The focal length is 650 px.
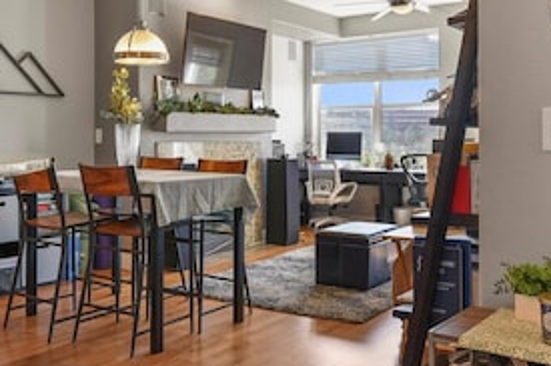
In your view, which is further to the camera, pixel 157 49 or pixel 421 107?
pixel 421 107

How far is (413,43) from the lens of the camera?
7.60 meters

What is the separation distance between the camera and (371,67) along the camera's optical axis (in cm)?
793

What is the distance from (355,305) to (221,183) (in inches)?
49.2

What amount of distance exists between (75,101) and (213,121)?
1.22 metres

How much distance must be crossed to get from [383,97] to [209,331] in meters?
4.89

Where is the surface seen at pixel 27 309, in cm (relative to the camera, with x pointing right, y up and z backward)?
(-149, -75, -405)

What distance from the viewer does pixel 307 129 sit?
828cm

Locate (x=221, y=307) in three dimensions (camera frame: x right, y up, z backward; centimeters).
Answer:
(-32, -75, -405)

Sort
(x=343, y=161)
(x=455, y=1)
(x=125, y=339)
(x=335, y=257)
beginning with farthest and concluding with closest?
(x=343, y=161) → (x=455, y=1) → (x=335, y=257) → (x=125, y=339)

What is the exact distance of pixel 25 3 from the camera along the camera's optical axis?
5067 millimetres

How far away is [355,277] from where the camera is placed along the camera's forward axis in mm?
4606

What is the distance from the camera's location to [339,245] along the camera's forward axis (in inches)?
183

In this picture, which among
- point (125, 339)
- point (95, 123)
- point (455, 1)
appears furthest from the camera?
point (455, 1)

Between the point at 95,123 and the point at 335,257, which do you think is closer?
the point at 335,257

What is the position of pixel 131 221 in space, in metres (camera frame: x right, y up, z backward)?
(-0.77, -0.20, -3.57)

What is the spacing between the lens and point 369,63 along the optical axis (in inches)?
313

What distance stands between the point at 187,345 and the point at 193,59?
301 cm

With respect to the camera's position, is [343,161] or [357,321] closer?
[357,321]

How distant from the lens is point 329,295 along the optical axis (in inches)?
176

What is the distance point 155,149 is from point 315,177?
2.69 metres

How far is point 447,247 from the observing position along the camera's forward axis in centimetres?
311

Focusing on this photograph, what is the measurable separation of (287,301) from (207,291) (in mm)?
622
